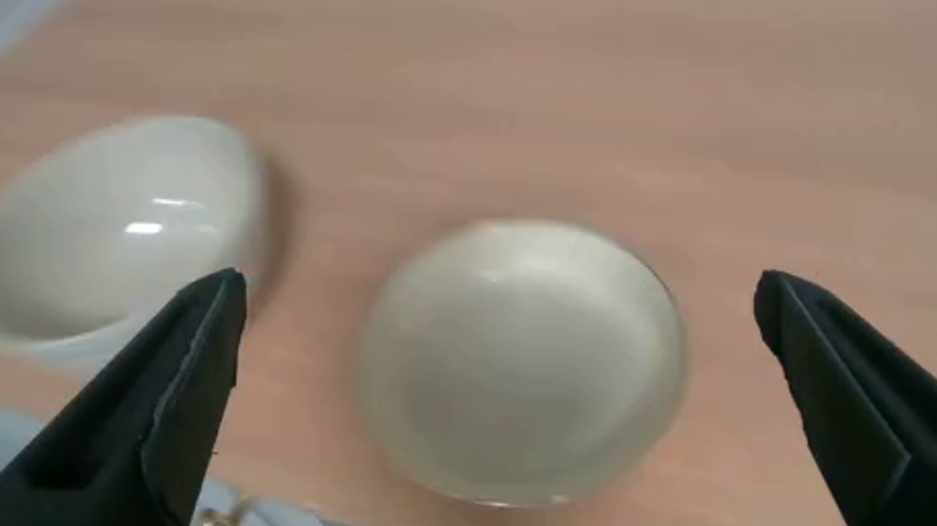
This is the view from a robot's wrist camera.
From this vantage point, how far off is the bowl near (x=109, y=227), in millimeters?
374

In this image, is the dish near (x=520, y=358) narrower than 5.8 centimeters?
No

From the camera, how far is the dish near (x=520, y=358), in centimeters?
31.3

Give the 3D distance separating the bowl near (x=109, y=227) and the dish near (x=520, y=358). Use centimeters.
24.0

